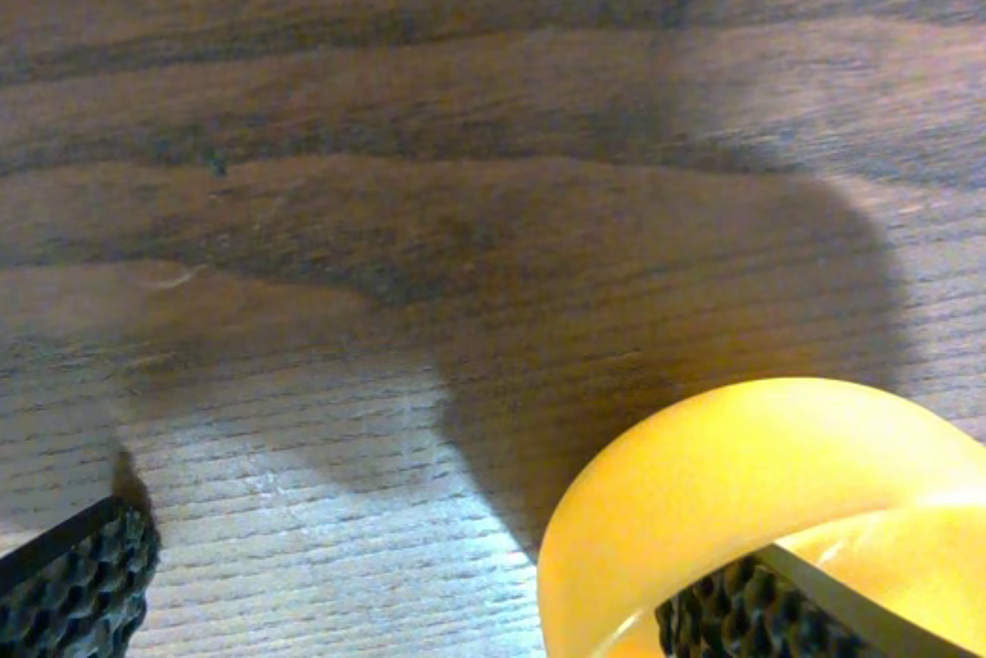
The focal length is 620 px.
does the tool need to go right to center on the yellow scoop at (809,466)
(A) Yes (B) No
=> A
